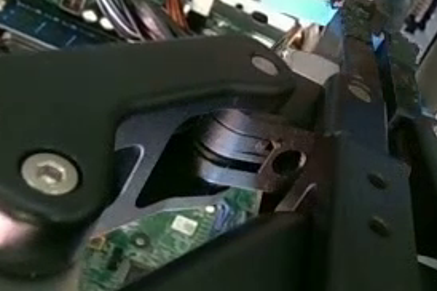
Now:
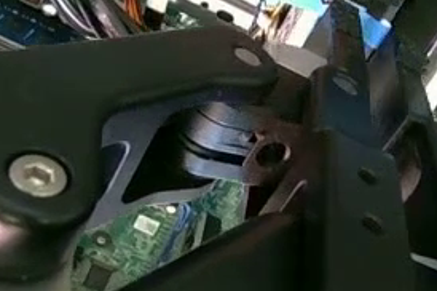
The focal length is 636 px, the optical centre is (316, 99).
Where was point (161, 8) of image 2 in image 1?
[205, 12]
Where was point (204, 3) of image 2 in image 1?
[240, 6]
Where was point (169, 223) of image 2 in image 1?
[207, 222]
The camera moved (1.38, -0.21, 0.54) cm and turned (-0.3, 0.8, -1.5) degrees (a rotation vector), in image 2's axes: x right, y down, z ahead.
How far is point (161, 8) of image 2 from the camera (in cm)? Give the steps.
Same point in image 1: (205, 12)
Lens distortion: small
Without the rotation = (205, 12) rotated by (0.3, -0.8, 1.5) degrees = (198, 5)
Parallax in x = 198 - 161 = 37 px
Pixels from centre = 198 - 316 = -118 px
Depth = (focal length * move right - pixels from centre * move ahead) / parallax = (636 * 1.38 - (-118) * 0.54) / 37 = (877.68 - (-63.72)) / 37 = 941.4 / 37 = 25.4 cm
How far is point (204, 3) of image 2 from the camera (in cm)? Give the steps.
Same point in image 1: (240, 6)
Lens distortion: small
Without the rotation = (240, 6) rotated by (0.3, -0.8, 1.5) degrees = (233, 0)
Parallax in x = 233 - 204 = 29 px
Pixels from centre = 233 - 316 = -83 px
Depth = (focal length * move right - pixels from centre * move ahead) / parallax = (636 * 1.38 - (-83) * 0.54) / 29 = (877.68 - (-44.82)) / 29 = 922.5 / 29 = 31.8 cm
